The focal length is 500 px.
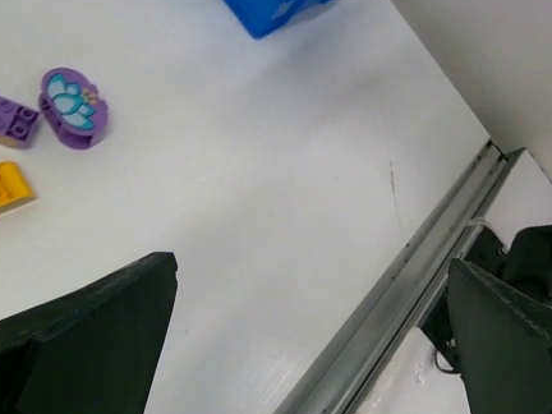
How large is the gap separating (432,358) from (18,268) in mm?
422

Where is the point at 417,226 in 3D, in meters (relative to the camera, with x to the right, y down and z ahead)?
(0.177, 0.025, 0.616)

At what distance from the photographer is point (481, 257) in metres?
0.633

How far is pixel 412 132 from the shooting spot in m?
0.663

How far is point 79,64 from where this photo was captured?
0.477m

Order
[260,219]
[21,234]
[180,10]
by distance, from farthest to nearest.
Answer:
1. [180,10]
2. [260,219]
3. [21,234]

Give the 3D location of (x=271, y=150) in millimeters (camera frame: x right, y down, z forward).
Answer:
(-4, -61, 547)

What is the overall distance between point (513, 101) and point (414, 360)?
0.438 meters

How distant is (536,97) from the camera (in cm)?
70.6

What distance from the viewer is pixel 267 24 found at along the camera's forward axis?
0.559 metres

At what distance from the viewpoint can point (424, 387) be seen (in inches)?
21.13

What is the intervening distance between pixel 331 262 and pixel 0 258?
0.992 feet

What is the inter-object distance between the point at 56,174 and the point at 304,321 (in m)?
0.262

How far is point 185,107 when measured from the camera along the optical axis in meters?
0.514

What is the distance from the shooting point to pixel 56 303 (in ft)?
0.352

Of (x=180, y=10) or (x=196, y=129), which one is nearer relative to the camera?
(x=196, y=129)

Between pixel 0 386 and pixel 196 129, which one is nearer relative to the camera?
pixel 0 386

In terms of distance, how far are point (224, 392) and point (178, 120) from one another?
26.0 cm

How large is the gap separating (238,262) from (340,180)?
166 mm

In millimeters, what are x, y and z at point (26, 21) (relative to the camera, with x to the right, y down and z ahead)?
(-219, -164, 466)

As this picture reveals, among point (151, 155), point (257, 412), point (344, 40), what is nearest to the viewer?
point (257, 412)

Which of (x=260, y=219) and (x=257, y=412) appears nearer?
(x=257, y=412)

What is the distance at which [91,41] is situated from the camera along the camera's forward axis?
1.605 feet
